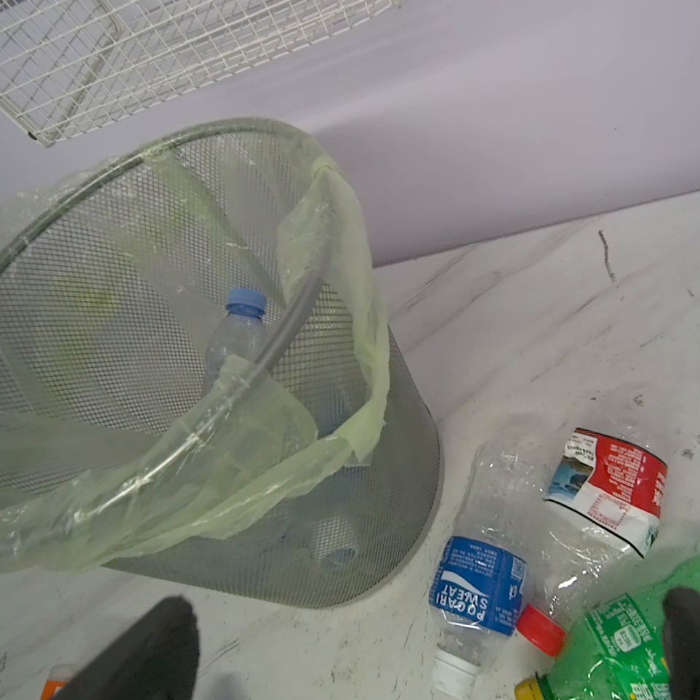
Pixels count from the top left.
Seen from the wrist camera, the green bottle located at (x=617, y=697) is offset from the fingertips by 11 centimetres right.
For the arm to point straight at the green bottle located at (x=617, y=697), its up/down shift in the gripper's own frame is 21 centimetres down.
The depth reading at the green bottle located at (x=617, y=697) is 29 centimetres.
